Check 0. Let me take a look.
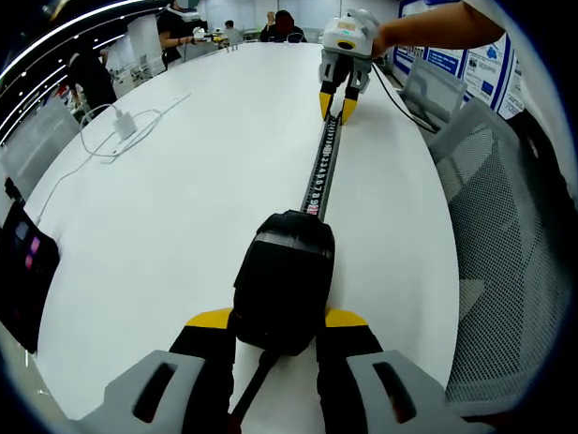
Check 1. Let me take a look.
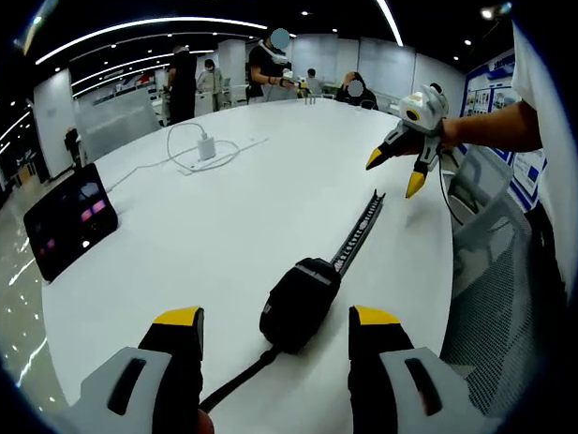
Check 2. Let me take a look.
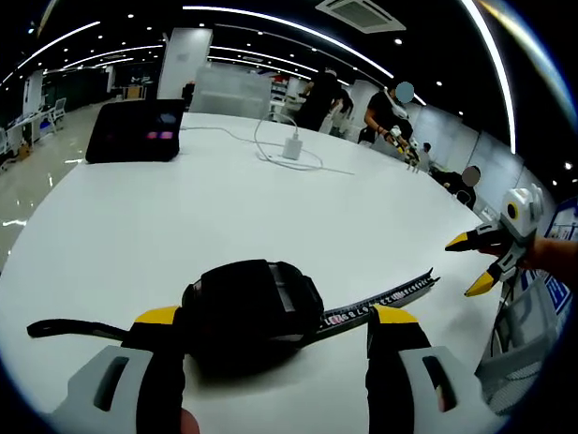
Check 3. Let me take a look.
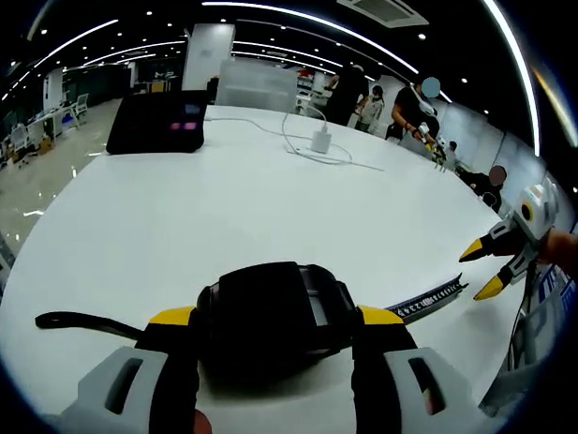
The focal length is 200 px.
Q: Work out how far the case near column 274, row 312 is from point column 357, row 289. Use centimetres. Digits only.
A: 14.3
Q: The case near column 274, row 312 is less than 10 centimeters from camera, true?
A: yes
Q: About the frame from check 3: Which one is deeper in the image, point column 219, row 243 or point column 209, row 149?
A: point column 209, row 149
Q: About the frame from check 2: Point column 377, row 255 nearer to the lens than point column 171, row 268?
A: no
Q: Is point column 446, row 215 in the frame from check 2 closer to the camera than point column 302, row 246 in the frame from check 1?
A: no
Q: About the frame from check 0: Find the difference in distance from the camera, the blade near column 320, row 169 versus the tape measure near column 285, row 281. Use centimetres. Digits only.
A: 14.6
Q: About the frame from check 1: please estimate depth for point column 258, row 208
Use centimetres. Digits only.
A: 33.7
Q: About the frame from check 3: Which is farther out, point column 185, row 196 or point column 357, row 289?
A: point column 185, row 196
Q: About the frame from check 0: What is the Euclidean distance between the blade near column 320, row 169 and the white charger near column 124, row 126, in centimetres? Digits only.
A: 41.3
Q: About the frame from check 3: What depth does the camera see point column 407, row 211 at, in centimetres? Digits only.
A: 35.6
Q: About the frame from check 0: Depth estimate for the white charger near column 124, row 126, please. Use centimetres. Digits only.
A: 27.7
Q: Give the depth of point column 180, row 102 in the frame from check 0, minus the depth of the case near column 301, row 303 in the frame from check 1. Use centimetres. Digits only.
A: 25.1
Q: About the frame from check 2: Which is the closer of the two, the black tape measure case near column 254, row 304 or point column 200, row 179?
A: black tape measure case near column 254, row 304
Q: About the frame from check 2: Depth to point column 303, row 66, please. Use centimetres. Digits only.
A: 483.1
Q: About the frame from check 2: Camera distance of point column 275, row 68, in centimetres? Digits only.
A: 505.3
